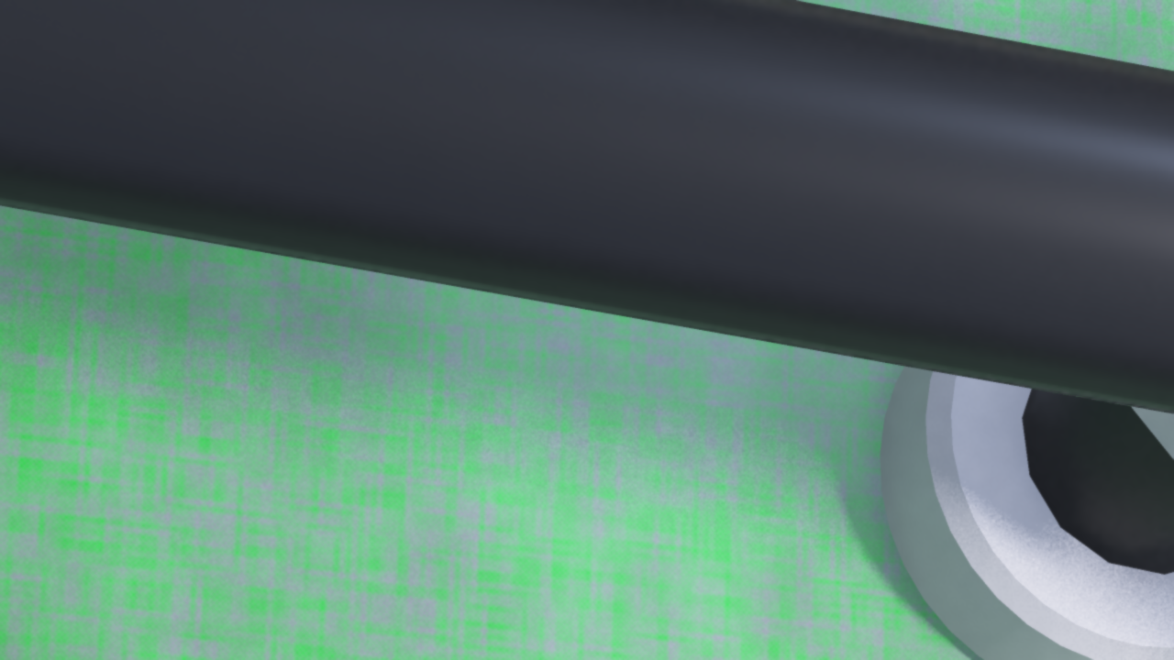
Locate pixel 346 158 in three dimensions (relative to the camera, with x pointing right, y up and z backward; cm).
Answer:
(-3.7, 2.7, -72.0)

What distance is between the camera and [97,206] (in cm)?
73.0

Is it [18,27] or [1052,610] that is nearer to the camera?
[18,27]

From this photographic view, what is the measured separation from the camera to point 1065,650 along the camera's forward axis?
3.106 ft

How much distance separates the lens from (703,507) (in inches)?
38.01

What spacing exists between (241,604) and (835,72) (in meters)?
0.244

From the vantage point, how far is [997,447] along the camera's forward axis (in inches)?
37.41

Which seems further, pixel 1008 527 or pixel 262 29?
pixel 1008 527

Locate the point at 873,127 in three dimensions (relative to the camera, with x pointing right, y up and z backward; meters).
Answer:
(0.045, 0.032, -0.730)

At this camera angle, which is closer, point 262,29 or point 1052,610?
point 262,29

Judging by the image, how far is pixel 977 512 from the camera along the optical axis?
3.098 feet

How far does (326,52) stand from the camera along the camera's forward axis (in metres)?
0.718

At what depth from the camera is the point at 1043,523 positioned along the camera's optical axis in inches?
37.32

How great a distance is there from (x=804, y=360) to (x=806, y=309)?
0.245 meters

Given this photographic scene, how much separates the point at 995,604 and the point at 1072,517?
0.078ft

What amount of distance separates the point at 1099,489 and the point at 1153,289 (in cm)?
19.7

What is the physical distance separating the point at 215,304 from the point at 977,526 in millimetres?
161

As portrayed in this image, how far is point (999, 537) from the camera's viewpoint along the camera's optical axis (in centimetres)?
94.4

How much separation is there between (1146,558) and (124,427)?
208 mm

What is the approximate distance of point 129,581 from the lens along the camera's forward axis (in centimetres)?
92.4

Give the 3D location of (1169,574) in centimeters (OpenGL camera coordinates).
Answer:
(11.9, -5.0, -95.3)
